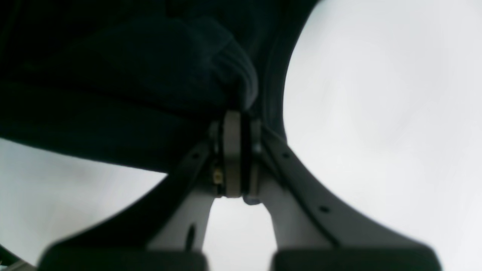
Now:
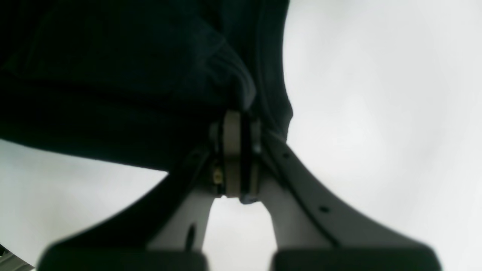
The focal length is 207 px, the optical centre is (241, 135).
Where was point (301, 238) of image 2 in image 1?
on the gripper
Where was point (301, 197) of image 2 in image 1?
on the gripper
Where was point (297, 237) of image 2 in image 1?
on the gripper
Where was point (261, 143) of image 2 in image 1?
on the gripper
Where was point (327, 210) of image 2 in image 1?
on the gripper
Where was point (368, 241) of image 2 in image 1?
on the gripper
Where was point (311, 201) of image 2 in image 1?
on the gripper
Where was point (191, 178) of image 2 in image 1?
on the gripper
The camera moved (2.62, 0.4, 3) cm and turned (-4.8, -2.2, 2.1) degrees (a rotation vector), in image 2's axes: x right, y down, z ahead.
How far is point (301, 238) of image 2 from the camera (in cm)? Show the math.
Match in image 1: it moves with the camera, so can't triangulate
Depth ≈ 6.1 cm
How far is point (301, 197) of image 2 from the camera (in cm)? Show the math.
Match in image 1: it moves with the camera, so can't triangulate
Depth ≈ 6.1 cm
